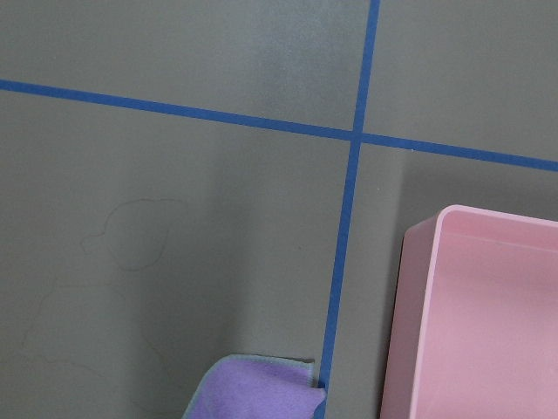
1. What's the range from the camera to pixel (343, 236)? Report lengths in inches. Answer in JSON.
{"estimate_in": 15.5}
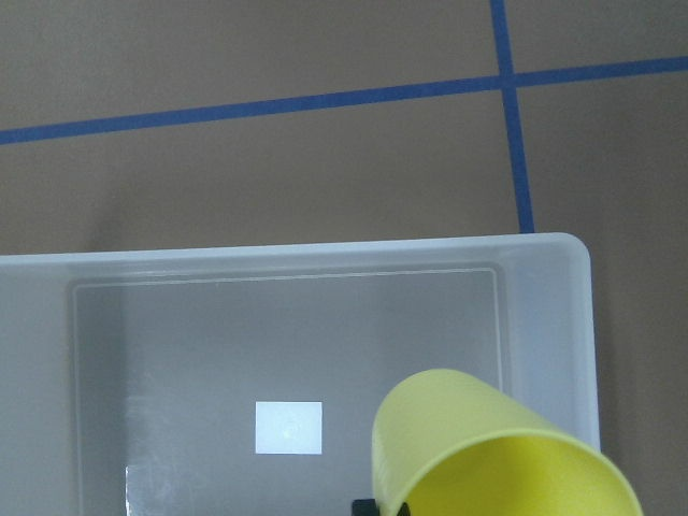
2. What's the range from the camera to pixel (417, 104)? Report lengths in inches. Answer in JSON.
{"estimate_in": 13.6}
